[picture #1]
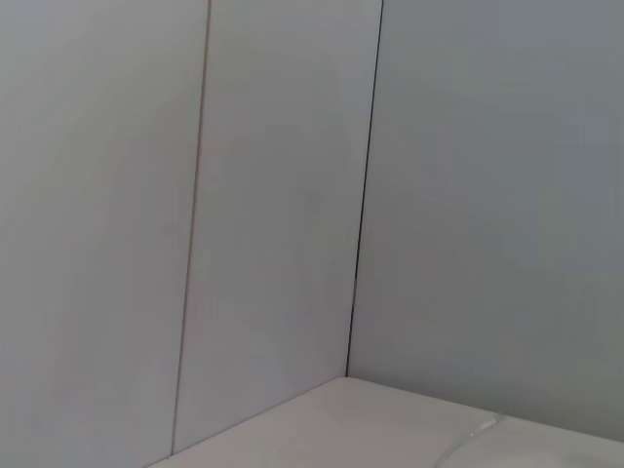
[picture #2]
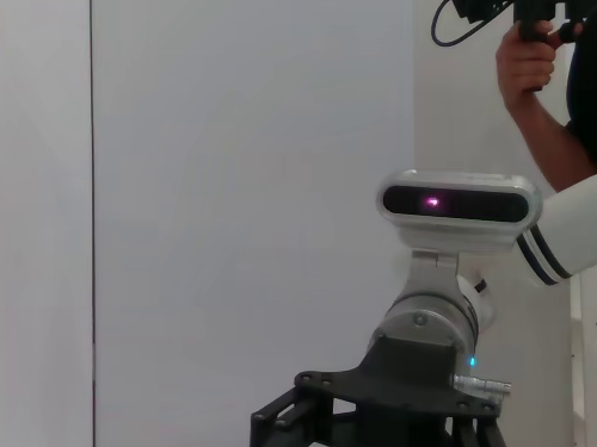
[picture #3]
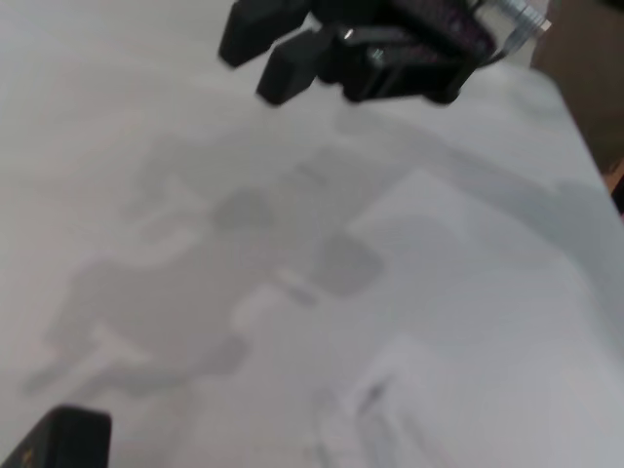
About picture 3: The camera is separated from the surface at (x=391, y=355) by 30.0 centimetres.
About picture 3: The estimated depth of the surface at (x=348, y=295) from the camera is 32.4 centimetres.
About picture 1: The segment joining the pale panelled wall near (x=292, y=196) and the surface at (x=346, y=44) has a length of 23.0 centimetres.
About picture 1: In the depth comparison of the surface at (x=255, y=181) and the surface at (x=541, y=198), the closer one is the surface at (x=255, y=181).
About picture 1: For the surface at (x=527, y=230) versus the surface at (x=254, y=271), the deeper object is the surface at (x=527, y=230).
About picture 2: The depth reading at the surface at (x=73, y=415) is 81.5 centimetres.
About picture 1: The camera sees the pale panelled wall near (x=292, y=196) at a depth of 69.5 centimetres.
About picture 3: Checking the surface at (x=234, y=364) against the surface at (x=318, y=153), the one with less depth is the surface at (x=234, y=364).
